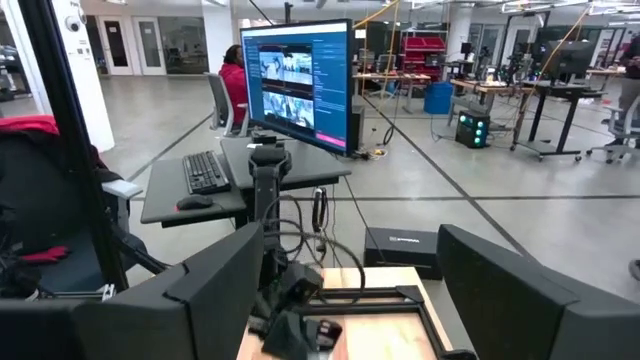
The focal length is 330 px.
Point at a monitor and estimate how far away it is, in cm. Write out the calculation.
Pixel: (298, 82)
Opposite edges: (297, 23), (297, 138)
Size in the image = 138 - 23 = 115 px
Actual size ≈ 41.3 cm
Distance from the camera = focal length * actual size / size in the image = 330 * 41.3 / 115 = 118.5 cm
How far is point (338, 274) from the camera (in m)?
0.935
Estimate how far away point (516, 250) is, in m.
2.572
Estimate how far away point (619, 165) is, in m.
4.298
